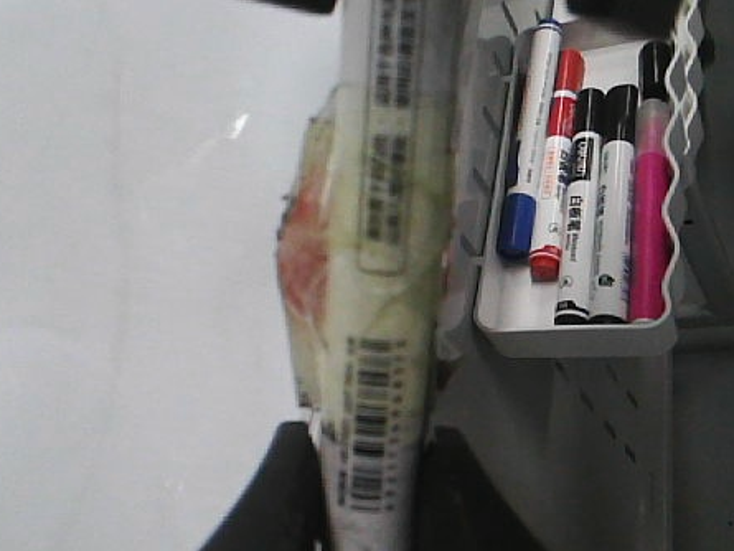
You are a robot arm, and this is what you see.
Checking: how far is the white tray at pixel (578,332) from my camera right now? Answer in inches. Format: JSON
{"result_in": 13.8}

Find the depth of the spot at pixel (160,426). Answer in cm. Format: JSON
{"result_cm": 19.2}

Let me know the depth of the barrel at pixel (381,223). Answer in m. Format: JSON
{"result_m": 0.096}

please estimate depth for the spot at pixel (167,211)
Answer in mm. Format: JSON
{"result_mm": 214}

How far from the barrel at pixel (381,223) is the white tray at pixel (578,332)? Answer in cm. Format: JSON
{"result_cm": 27.2}

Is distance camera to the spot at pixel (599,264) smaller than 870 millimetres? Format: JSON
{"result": true}

